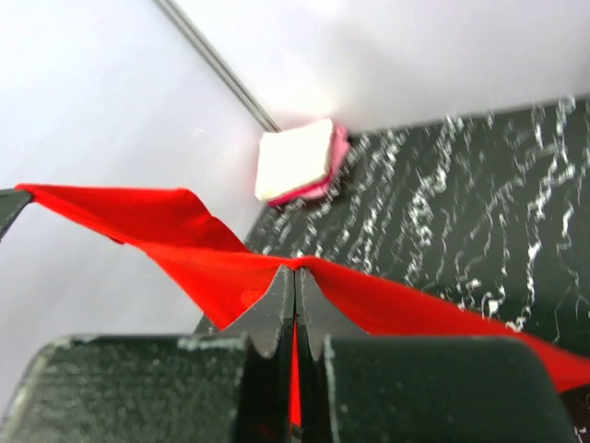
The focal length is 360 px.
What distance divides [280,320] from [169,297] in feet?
3.06

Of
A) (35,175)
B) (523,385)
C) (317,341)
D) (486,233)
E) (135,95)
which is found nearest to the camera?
(523,385)

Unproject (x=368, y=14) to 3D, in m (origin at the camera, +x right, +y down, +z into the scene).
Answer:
(0.138, -0.418, 0.708)

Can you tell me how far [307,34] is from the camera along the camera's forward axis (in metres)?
0.81

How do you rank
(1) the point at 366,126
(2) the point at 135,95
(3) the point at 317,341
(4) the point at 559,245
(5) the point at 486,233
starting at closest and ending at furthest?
(3) the point at 317,341, (4) the point at 559,245, (5) the point at 486,233, (2) the point at 135,95, (1) the point at 366,126

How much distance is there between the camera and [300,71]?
909 mm

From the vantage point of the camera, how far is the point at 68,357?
0.03m

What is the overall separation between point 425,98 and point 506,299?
0.50 m

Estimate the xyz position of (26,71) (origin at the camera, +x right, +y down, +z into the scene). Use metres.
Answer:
(-0.534, -0.301, 0.700)

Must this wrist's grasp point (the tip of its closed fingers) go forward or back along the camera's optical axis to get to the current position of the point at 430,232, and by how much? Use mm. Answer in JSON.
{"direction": "forward", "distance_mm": 545}

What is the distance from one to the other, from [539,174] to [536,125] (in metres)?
0.13

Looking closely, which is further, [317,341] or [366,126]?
[366,126]

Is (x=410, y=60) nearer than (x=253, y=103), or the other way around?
(x=410, y=60)

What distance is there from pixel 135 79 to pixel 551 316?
947 mm

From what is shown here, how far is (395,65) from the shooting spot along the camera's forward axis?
788 mm

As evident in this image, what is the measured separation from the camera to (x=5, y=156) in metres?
0.68

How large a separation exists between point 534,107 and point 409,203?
0.31 meters

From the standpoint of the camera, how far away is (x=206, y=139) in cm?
99.9

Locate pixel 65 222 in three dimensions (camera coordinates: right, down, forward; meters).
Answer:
(-0.498, -0.006, 0.765)

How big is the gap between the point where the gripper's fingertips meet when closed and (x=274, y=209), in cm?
91.7

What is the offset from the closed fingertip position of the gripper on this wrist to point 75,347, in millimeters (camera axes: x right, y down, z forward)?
(-19, -8, -116)

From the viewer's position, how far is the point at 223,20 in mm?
871

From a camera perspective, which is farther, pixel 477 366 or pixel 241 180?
pixel 241 180

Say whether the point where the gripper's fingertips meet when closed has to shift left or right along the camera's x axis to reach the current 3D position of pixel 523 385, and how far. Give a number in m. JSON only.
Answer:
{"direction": "right", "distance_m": 0.021}

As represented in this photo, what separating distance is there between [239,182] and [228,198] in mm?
64

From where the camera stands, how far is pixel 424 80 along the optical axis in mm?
790

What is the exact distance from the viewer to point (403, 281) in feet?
2.18
